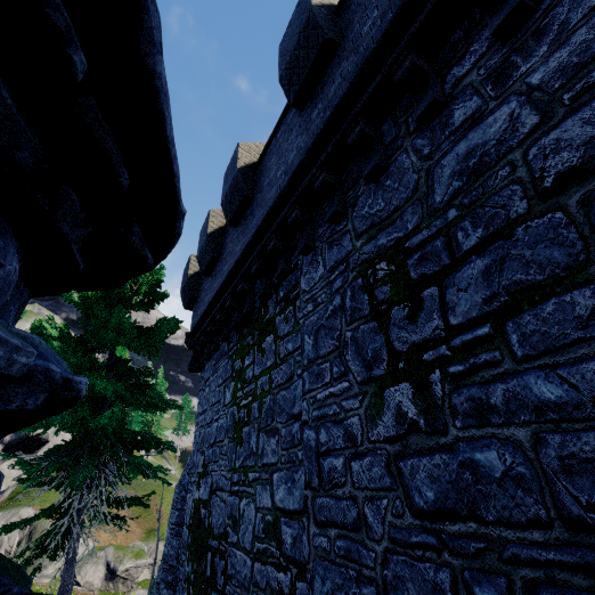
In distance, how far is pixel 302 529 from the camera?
5.09 meters

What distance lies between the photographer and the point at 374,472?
158 inches

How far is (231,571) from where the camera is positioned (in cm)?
704

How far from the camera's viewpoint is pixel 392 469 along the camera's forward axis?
12.4 feet

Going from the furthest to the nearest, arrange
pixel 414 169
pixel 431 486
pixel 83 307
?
pixel 83 307 > pixel 414 169 > pixel 431 486

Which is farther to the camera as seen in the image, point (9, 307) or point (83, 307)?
point (83, 307)

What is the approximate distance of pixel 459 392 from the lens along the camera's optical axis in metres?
3.21

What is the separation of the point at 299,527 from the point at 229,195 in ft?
24.2

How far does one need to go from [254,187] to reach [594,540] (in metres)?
8.35

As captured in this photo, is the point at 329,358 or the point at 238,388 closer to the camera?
the point at 329,358

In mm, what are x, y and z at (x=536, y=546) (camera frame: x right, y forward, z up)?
(1529, 2513, -1592)

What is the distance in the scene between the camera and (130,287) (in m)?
13.6

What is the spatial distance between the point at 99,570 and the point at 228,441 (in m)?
35.4

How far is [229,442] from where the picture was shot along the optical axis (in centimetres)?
856

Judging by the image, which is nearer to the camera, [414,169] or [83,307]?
[414,169]

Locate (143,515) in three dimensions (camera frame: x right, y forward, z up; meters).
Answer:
(-19.37, 46.51, -27.06)

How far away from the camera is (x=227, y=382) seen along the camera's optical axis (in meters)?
9.67

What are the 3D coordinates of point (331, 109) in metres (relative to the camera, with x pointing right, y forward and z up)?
(0.51, 5.51, 2.92)

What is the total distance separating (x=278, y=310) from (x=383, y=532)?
4.29m

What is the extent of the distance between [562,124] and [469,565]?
3388 millimetres

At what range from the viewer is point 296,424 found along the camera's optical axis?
18.9ft

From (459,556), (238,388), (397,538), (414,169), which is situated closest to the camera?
(459,556)

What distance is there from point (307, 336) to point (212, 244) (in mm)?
6417
